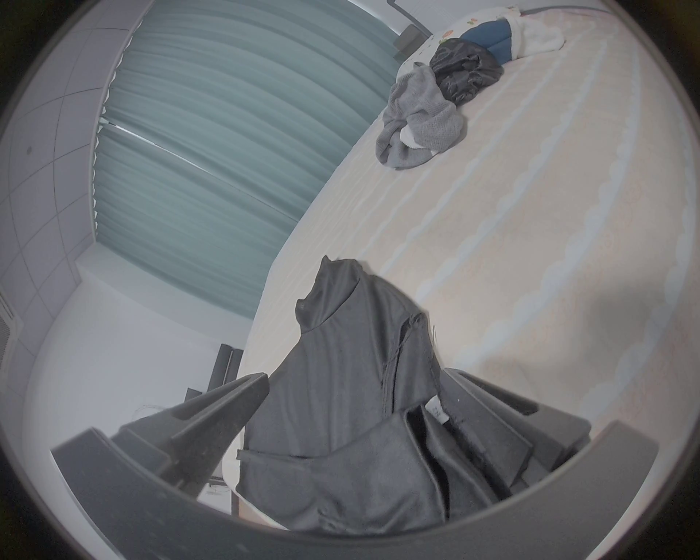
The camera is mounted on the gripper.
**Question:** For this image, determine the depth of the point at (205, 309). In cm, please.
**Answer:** 208.6

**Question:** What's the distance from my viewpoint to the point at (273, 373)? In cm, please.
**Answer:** 40.5

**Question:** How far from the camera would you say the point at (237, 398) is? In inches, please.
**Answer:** 2.5

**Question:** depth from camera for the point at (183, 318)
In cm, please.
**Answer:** 183.6

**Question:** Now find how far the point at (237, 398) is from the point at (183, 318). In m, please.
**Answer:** 2.705

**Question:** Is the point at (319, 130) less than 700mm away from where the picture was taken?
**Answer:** No.

